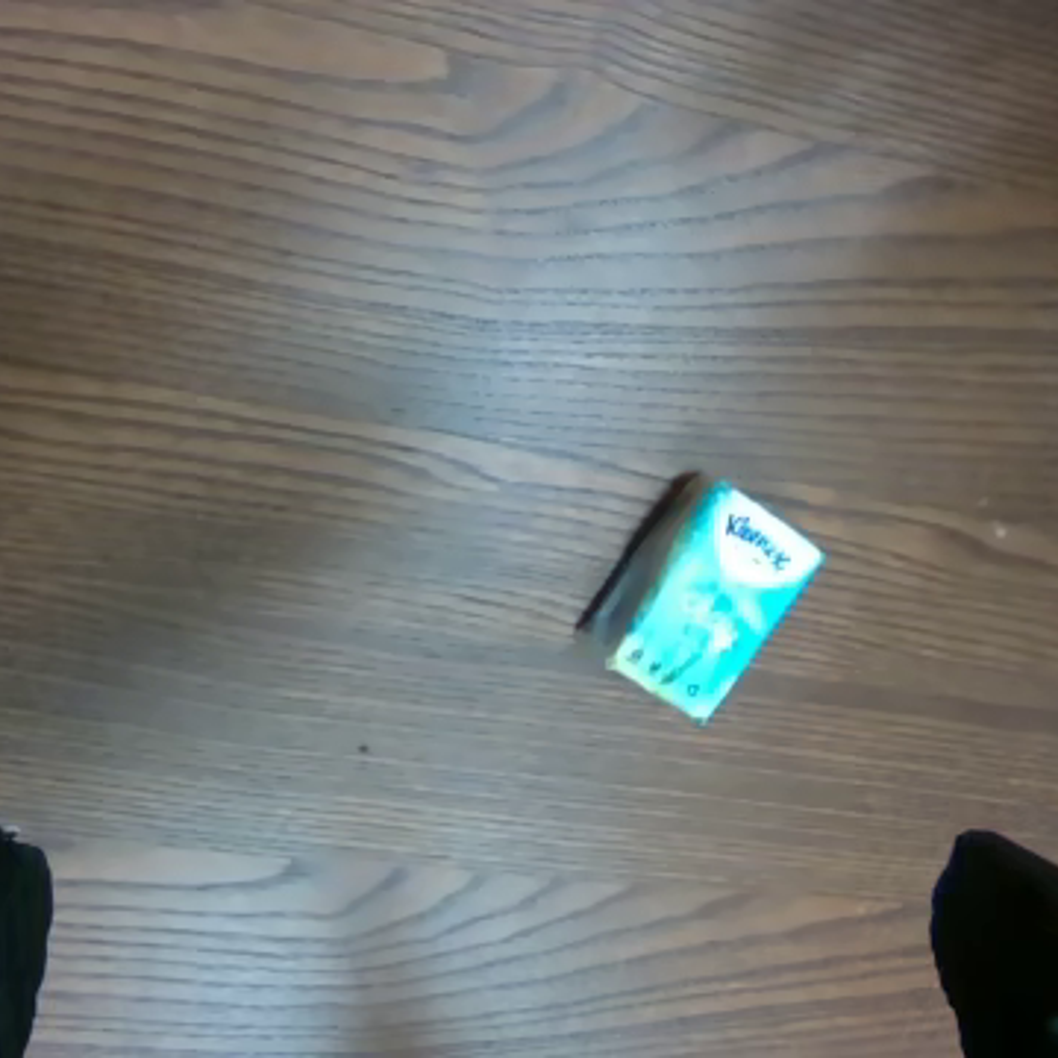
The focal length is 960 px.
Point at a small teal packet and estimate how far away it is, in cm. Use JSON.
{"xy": [703, 589], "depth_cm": 32.4}
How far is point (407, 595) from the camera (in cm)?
33.8
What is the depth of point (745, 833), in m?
0.378
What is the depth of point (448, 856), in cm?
35.9
